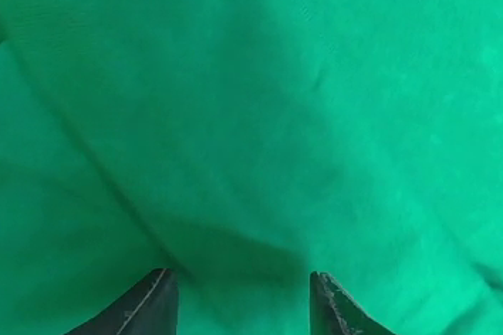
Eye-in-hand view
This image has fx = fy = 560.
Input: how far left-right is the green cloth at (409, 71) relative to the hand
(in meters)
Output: right: 0.049 m
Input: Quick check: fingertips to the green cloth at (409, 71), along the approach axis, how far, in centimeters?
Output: 5.4 cm
